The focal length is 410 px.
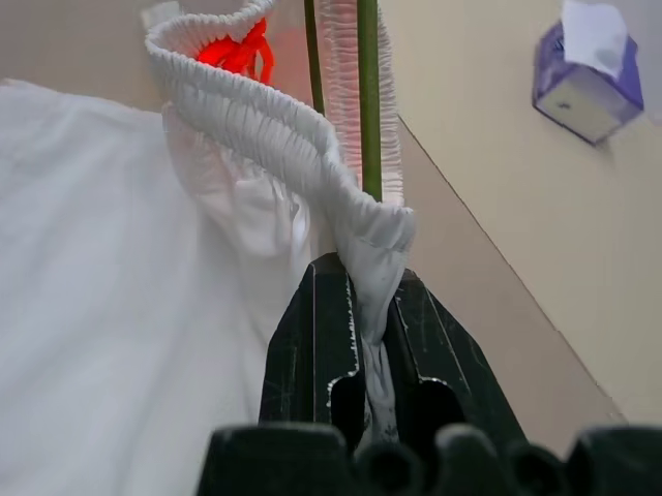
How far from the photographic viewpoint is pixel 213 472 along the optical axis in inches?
1.79

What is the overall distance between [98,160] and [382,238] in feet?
0.728

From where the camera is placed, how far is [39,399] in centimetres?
18.1

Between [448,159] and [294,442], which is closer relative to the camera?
[294,442]

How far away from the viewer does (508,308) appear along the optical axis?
0.312m

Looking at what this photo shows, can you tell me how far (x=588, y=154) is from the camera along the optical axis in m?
0.448

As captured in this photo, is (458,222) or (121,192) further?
(458,222)

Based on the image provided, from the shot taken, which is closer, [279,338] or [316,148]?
[279,338]

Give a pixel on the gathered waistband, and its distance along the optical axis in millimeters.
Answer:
(274, 123), 96 millimeters

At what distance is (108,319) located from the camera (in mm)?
204

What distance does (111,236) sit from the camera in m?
0.221

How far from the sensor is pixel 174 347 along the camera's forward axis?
8.27 inches

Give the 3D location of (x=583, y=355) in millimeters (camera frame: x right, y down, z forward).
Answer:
(206, 89, 323)

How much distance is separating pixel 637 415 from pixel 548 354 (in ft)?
0.304

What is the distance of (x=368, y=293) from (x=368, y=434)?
23 millimetres

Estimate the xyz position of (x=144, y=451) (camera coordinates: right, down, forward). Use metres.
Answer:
(-0.085, 0.097, 0.188)

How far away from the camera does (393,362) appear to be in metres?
0.066

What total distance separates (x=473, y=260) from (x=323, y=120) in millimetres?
260
